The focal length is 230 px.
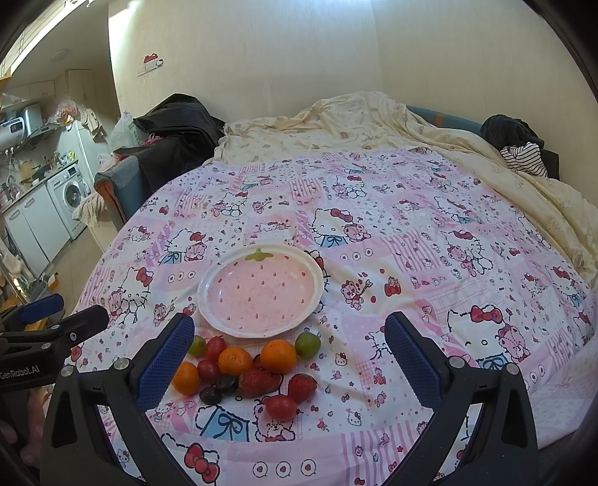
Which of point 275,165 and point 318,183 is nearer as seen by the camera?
point 318,183

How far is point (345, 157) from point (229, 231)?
586 mm

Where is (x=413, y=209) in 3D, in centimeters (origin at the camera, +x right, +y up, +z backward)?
(28.5, 9.0, -47.3)

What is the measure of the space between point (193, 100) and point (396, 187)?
1342 mm

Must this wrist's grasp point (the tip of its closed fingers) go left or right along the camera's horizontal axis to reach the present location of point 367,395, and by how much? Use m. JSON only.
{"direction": "right", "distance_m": 0.081}

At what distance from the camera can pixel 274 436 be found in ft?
0.57

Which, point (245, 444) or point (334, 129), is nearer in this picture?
point (245, 444)

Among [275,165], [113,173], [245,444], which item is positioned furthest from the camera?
[275,165]

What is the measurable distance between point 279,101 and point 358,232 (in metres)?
1.43

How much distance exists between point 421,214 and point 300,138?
35.06 inches

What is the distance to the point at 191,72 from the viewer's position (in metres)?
1.16

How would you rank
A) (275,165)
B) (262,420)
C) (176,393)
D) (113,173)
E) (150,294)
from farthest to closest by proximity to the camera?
(275,165) → (113,173) → (150,294) → (176,393) → (262,420)

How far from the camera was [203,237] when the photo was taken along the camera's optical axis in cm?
47.3

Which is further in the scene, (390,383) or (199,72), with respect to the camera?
(199,72)

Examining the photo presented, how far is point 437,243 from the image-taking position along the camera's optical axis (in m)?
0.37

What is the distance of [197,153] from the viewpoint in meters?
1.11

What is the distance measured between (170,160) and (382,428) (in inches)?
42.47

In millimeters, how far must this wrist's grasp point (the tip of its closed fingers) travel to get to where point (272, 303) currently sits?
228

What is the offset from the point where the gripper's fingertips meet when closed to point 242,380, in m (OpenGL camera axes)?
(-0.053, -0.107, -0.089)

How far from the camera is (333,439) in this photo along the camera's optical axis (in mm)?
162

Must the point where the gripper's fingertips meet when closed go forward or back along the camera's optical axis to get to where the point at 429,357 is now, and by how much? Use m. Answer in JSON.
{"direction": "back", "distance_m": 0.061}

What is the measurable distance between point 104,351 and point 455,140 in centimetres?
122.7

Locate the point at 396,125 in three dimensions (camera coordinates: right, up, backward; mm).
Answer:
(631, 727, -1114)

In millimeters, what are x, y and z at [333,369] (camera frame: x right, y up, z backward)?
(52, -142, -242)

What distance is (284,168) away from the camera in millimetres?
783

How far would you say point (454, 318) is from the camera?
0.833 ft

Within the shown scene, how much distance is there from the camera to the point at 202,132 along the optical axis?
107.8 centimetres
